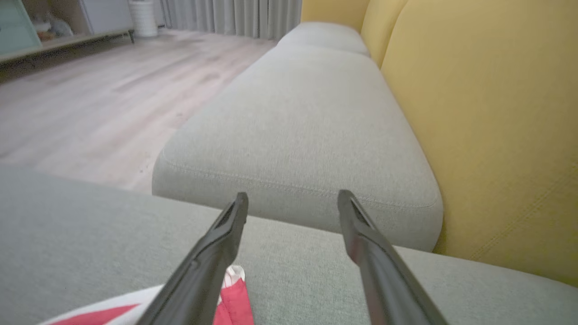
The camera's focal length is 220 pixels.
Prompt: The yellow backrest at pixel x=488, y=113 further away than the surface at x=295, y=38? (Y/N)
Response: N

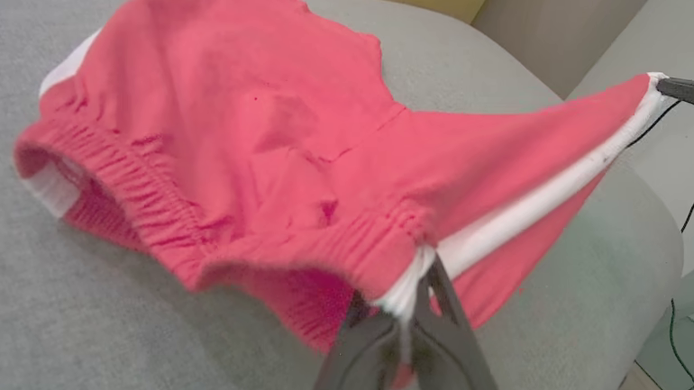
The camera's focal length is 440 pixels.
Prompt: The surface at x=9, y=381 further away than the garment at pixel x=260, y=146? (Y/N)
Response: N

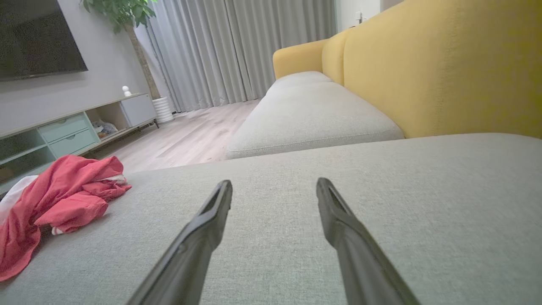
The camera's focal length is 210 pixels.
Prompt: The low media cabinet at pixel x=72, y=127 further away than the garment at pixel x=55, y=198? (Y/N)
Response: Y

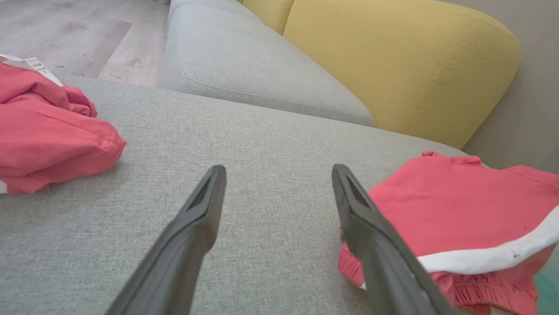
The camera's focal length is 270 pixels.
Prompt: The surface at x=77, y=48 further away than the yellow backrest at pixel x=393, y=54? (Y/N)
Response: Y

